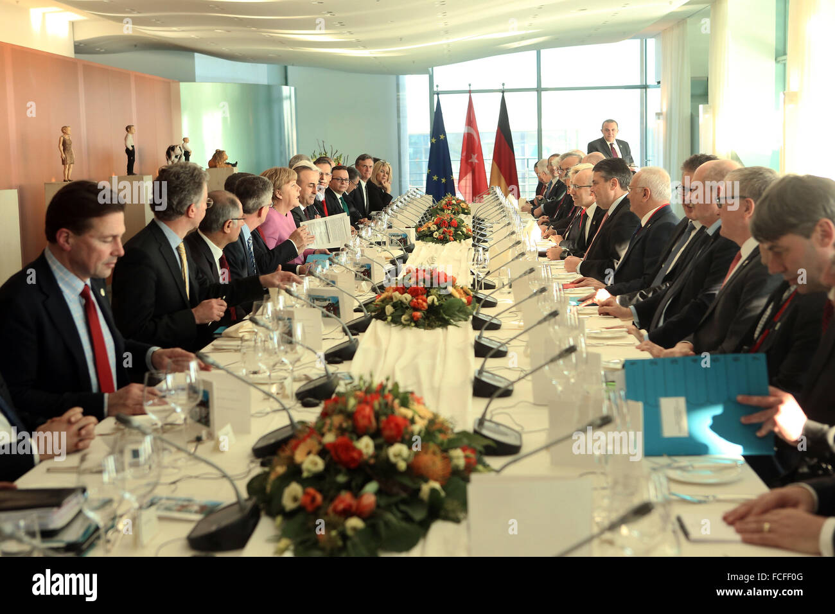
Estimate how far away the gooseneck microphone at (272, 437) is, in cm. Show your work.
Edges: (201, 352), (263, 459)
Physical size across the line of sight ≈ 30.1 cm
Size in the image = sqrt((263 - 201)^2 + (459 - 352)^2) = 124 px
Focal length ≈ 800 px
Depth = focal length * physical size / size in the image = 800 * 30.1 / 124 = 194.2 cm
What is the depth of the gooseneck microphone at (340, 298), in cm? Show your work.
Edges: (310, 278), (365, 330)
Physical size across the line of sight ≈ 33.2 cm
Size in the image = sqrt((365 - 310)^2 + (330 - 278)^2) = 76 px
Depth = focal length * physical size / size in the image = 800 * 33.2 / 76 = 349.5 cm
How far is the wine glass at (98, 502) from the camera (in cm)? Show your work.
Edges: (86, 450), (111, 550)
Physical size across the line of sight ≈ 19.0 cm
Size in the image = sqrt((111 - 86)^2 + (550 - 450)^2) = 103 px
Depth = focal length * physical size / size in the image = 800 * 19.0 / 103 = 147.6 cm
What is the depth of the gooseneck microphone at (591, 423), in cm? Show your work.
Edges: (495, 472), (612, 416)
Physical size across the line of sight ≈ 24.2 cm
Size in the image = sqrt((612 - 495)^2 + (472 - 416)^2) = 130 px
Depth = focal length * physical size / size in the image = 800 * 24.2 / 130 = 148.9 cm
